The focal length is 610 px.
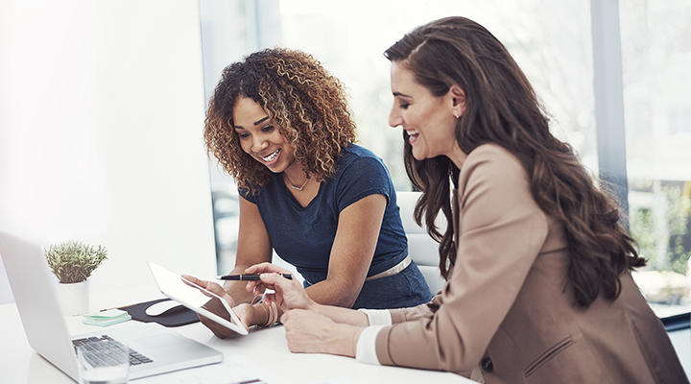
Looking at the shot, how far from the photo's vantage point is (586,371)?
1014 mm

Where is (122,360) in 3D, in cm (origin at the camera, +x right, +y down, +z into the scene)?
(-32, 25, 89)

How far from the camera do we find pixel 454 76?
111 cm

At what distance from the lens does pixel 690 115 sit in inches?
97.4

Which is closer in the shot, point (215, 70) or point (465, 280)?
point (465, 280)

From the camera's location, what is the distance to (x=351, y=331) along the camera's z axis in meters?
1.10

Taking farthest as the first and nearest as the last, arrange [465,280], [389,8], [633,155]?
[389,8]
[633,155]
[465,280]

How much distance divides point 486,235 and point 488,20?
2.16 meters

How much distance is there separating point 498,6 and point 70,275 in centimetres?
220

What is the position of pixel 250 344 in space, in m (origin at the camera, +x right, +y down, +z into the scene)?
(-0.19, 0.30, 1.22)

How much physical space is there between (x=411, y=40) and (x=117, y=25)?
2722 millimetres

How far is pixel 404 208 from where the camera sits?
1.94 meters

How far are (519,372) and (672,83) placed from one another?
6.37 ft

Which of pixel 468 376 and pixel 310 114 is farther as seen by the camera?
pixel 310 114

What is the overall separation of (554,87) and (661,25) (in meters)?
0.49

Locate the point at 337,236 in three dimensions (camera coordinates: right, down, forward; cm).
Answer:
(-2, 12, 164)

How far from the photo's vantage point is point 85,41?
3.31 meters

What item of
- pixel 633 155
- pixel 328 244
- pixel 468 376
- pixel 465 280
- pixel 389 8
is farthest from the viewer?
pixel 389 8

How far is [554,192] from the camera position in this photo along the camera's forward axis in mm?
998

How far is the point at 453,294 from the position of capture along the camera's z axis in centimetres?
99

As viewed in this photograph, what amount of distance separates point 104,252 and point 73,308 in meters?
0.16

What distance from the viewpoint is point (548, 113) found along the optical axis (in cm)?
118

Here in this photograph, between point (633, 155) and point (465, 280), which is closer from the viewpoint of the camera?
point (465, 280)
